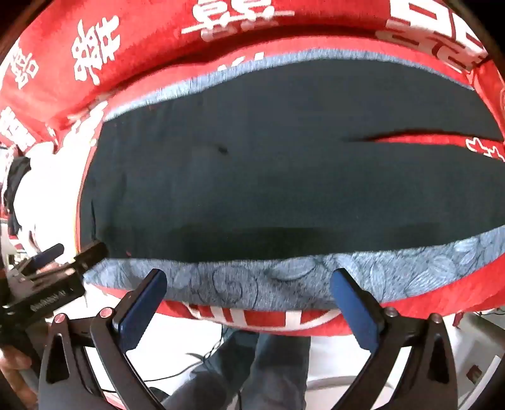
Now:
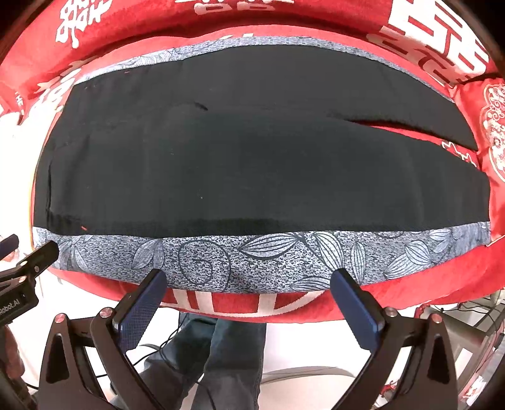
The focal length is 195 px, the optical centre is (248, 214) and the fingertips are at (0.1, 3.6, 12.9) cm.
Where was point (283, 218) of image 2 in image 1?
[303, 244]
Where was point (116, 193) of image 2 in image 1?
[151, 226]
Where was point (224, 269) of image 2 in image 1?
[252, 290]
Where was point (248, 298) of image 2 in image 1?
[276, 314]
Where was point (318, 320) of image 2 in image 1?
[343, 334]
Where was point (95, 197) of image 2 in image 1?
[134, 230]
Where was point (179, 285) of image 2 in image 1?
[214, 303]
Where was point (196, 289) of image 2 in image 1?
[229, 307]
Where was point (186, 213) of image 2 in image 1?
[212, 243]
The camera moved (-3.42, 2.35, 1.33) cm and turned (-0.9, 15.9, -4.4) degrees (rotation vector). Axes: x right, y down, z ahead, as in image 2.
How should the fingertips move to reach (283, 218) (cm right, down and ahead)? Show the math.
Same point in image 1: (303, 244)
Lens distortion: small
With the camera's turn undone = (303, 244) rotated by (0.9, -15.9, 4.4) degrees = (245, 242)
Disparity in x = 245 - 283 = -38 px
Pixels from centre = 245 - 248 = -3 px
Depth = (focal length * move right - pixels from centre * move ahead) / disparity = (195 * (-3.42) - (-3) * 1.33) / (-38) = (-666.9 - (-3.99)) / (-38) = -662.91 / (-38) = 17.4 cm
Right of the camera = (x - centre x) * depth / focal length = (283 - 248) * 17.4 / 195 = 3.1 cm
Down from the camera = (y - centre y) * depth / focal length = (218 - 214) * 17.4 / 195 = 0.4 cm
From the fingertips = (right, down, depth) - fingertips = (3.1, 0.4, 17.4) - (0.1, 3.6, 12.9) = (3.0, -3.2, 4.5) cm
If I closed now, would that point be between the fingertips? no
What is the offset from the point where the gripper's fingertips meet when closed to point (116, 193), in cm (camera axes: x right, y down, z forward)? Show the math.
Same point in image 1: (151, 226)
Lens distortion: too large to triangulate
Depth by eye ≈ 17.1 cm
Right of the camera ≈ -14.0 cm
Down from the camera ≈ -2.3 cm
From the fingertips = (right, down, depth) - fingertips = (-14.0, -2.3, 17.1) - (0.1, 3.6, 12.9) = (-14.1, -5.9, 4.2) cm
If I closed now, would that point be between the fingertips? no
